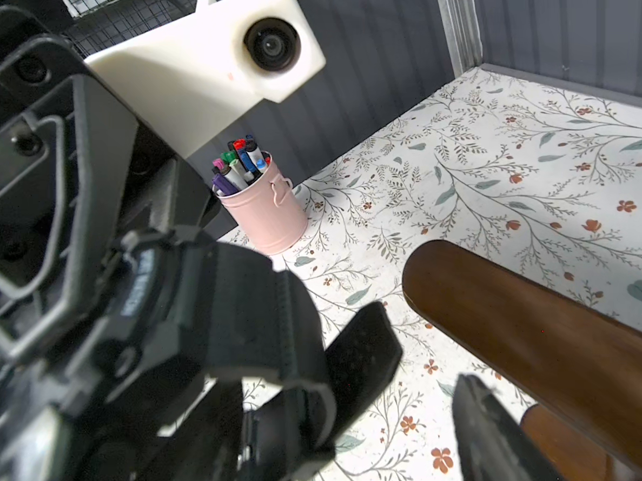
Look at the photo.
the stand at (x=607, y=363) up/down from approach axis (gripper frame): down by 4.1cm
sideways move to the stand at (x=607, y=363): right by 10.6cm
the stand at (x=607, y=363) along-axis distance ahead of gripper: 4.3cm
